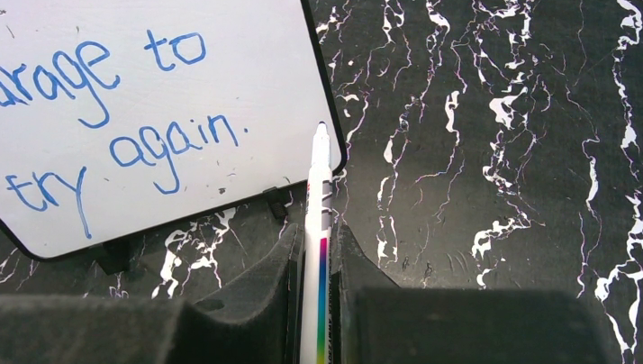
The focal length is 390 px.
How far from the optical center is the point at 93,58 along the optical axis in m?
0.28

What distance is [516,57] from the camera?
425 millimetres

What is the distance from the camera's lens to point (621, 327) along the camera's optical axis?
30.5 centimetres

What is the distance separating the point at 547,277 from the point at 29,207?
44.0 centimetres

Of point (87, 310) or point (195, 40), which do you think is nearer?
point (87, 310)

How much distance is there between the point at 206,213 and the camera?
0.36m

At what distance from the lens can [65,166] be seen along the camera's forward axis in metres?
0.32

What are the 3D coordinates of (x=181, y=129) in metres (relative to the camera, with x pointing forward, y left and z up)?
(0.314, 0.110, 0.042)

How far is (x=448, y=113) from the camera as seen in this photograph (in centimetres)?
40.3

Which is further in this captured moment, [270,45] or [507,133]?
[507,133]

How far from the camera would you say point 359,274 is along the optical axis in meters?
0.09

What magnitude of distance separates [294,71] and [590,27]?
0.37m

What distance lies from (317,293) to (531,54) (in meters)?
0.43

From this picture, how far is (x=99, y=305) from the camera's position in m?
0.04

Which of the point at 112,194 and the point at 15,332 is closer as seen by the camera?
the point at 15,332

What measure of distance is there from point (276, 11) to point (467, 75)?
23.8 cm

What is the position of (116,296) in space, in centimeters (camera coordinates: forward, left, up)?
(36.1, 18.6, -10.5)

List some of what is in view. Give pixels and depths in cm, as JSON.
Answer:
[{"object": "white marker pen", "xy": [321, 159], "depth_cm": 16.1}]
